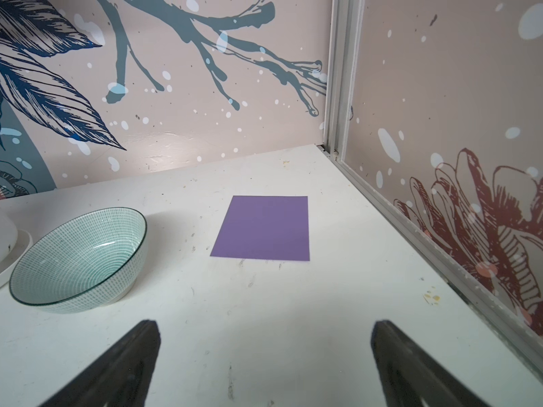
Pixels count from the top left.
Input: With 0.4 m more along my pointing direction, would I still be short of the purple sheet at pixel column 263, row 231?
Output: no
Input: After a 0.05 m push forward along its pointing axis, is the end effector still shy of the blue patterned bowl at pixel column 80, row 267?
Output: yes
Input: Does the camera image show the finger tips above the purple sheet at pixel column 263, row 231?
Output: no
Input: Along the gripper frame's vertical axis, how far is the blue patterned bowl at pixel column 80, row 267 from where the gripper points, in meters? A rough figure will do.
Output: 0.08 m down
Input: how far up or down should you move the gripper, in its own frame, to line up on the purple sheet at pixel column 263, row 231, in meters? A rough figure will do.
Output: 0.08 m down
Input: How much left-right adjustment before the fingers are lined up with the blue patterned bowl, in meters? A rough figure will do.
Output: 0.20 m left
